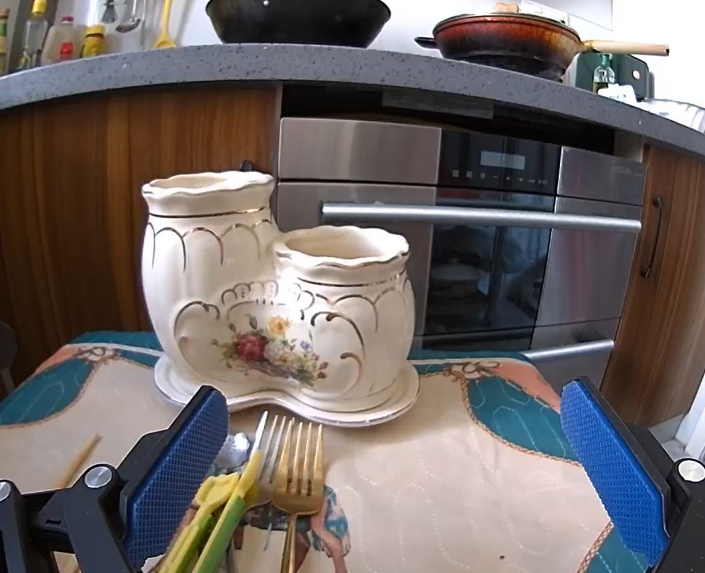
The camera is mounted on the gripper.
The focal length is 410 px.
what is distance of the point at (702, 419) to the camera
Estimated at 75.2 cm.
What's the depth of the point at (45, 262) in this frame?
Somewhere near 45.1 cm.
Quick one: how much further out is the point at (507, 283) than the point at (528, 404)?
The point at (507, 283) is 29.9 cm farther back.
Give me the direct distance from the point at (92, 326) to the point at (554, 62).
Looks like 91.9 cm.
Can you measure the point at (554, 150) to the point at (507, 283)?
I get 20.7 cm.
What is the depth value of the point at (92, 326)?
It's 49.1 cm away.
